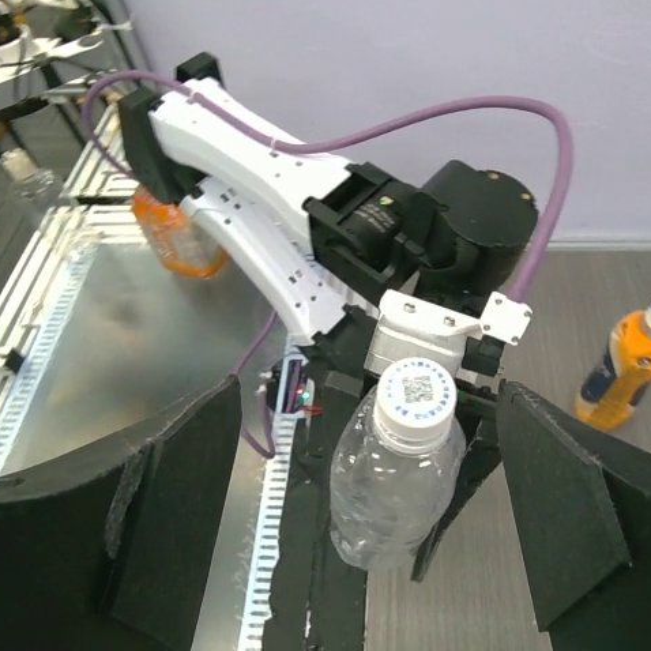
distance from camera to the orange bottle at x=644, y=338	500 mm
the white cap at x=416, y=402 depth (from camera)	196 mm
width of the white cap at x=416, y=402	28 mm
